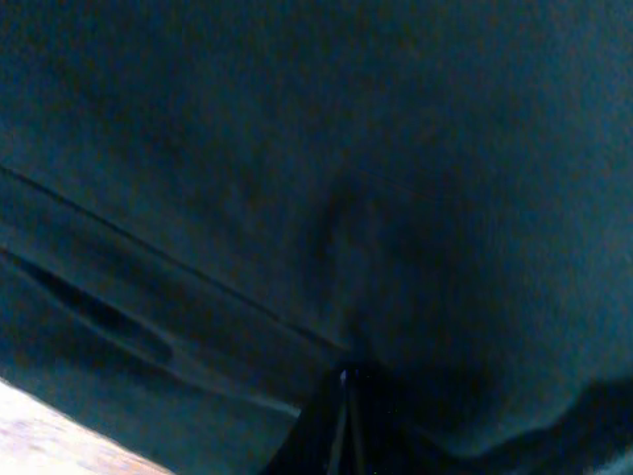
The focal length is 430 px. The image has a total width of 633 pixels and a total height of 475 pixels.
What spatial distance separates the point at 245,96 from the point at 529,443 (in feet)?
0.34

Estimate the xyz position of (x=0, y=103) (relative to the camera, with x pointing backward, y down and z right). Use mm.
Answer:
(-104, -31, -73)

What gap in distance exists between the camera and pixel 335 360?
10.4cm

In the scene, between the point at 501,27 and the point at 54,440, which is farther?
the point at 54,440

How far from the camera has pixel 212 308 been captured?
10.7cm

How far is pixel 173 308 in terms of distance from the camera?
0.11 m

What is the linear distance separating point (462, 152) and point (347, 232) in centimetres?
3.0

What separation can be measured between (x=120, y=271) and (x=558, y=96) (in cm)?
10.5

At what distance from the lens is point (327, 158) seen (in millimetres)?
92

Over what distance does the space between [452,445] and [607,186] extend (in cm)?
7.1

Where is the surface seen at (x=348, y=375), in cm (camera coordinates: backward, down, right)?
(-9.2, 3.0, 0.7)

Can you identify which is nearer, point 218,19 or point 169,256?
point 218,19

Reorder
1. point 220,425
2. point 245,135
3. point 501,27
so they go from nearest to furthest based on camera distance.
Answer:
1. point 501,27
2. point 245,135
3. point 220,425

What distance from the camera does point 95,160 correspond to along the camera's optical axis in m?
0.10

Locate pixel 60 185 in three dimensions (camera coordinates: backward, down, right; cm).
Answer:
(-10.8, -1.3, -6.2)

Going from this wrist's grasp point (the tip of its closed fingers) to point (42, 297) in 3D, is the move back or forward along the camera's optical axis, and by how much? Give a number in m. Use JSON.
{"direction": "forward", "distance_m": 0.022}

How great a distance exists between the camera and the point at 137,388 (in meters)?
0.12

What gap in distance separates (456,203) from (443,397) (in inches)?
1.87

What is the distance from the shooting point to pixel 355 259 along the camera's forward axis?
0.10m

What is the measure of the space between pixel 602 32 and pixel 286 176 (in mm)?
65

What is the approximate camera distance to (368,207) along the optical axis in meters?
0.09

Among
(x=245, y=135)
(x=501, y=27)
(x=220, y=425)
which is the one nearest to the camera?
(x=501, y=27)

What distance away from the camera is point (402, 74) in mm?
82

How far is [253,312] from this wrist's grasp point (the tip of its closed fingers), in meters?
0.03

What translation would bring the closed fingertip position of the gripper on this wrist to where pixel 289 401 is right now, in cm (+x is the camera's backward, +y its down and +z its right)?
(-1.4, 0.7, -1.3)

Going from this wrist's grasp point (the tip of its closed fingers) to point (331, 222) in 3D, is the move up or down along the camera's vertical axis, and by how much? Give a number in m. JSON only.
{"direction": "up", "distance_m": 0.038}

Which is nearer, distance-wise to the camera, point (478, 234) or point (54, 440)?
point (478, 234)
